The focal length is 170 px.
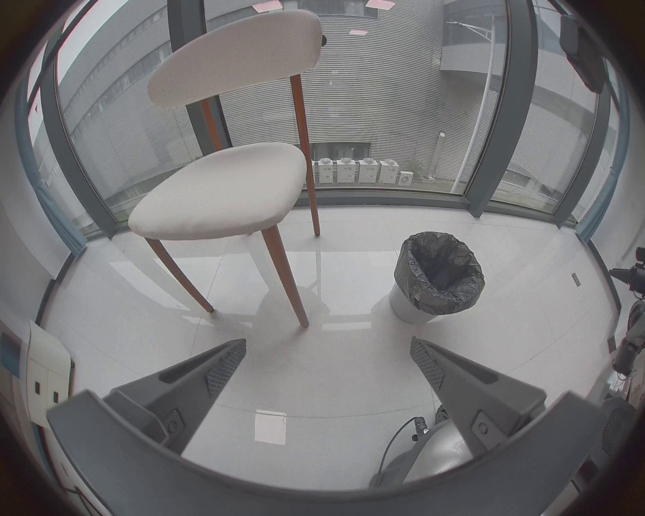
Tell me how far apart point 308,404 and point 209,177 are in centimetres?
61.3

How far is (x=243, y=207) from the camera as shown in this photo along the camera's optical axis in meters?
0.232

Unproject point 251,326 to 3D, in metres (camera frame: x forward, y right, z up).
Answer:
(0.541, -0.241, -0.228)

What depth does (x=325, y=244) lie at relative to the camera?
760 millimetres

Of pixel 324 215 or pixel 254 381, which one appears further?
pixel 324 215

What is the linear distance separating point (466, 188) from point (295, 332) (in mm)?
1280

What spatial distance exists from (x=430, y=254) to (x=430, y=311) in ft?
0.601

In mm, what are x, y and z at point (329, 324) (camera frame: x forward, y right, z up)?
(547, 21, -213)

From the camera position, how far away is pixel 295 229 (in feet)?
2.699

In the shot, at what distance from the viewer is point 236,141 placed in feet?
2.358

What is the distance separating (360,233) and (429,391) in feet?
2.183

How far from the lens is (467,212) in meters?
0.911

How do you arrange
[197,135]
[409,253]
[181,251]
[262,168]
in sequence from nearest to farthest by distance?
1. [262,168]
2. [409,253]
3. [197,135]
4. [181,251]

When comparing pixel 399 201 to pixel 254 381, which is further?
pixel 399 201

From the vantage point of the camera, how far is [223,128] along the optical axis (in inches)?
25.01

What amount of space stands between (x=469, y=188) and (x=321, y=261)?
1.062 m

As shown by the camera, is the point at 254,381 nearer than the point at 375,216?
Yes

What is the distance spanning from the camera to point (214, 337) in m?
0.509

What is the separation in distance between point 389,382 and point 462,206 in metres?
1.103

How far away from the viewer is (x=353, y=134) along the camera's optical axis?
726mm

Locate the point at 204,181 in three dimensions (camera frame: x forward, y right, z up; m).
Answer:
(0.296, -0.243, 0.156)

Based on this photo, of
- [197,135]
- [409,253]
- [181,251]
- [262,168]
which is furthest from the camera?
[181,251]

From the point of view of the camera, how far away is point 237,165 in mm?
332
